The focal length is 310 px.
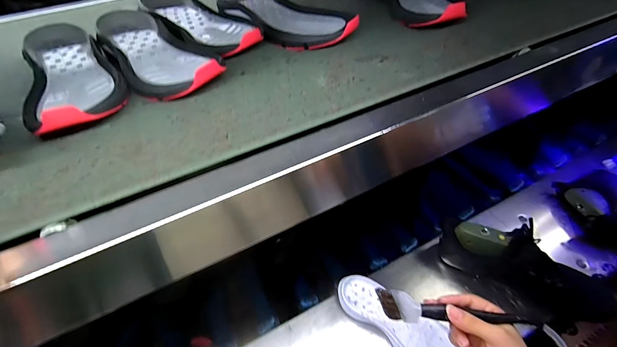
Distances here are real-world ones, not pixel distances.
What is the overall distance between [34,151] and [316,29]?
0.43 m

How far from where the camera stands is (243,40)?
1.561 ft

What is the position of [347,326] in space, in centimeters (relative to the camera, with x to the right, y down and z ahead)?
(7.3, 28.9, 59.3)

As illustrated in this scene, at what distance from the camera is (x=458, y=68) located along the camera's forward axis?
0.45m

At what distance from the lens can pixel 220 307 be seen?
647 millimetres

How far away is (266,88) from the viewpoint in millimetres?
445

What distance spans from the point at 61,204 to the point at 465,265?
681mm

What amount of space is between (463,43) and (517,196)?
489 mm

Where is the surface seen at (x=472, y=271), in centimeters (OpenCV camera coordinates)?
(33.7, 20.1, 64.7)

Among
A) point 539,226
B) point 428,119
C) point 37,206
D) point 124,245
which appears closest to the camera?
point 37,206

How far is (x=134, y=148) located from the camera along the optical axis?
1.202 feet

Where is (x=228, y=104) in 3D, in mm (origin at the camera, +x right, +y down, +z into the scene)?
(-109, -93, 420)

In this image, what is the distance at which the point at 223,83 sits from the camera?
45.9cm

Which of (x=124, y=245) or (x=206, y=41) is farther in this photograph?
(x=124, y=245)

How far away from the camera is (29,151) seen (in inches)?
14.43

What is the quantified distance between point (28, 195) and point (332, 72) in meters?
0.40

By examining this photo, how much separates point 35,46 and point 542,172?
1.19 metres

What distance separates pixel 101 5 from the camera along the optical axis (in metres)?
0.73

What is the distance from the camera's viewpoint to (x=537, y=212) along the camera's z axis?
0.80m

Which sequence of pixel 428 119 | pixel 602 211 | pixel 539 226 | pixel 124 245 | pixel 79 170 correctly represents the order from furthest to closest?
1. pixel 428 119
2. pixel 539 226
3. pixel 602 211
4. pixel 124 245
5. pixel 79 170

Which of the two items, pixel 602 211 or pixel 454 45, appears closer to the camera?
pixel 454 45

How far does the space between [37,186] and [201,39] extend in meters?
0.34
